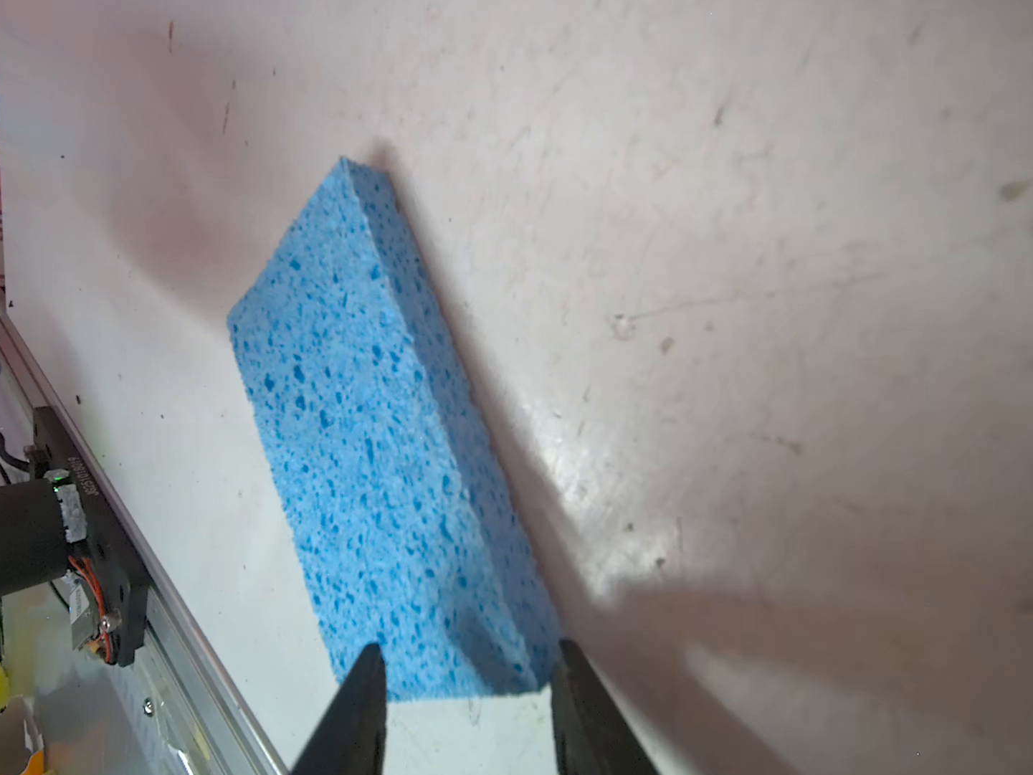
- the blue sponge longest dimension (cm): 11.7
